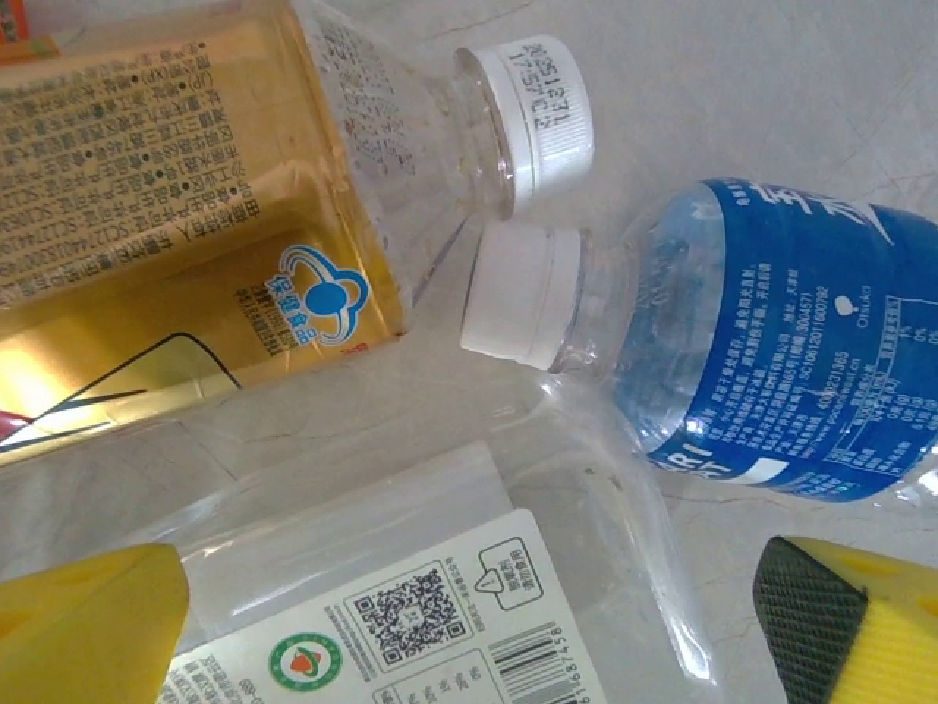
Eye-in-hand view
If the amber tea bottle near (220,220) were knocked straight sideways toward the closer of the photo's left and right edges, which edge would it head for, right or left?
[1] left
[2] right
[1]
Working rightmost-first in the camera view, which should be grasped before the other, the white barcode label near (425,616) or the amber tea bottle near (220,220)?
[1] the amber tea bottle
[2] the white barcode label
[2]
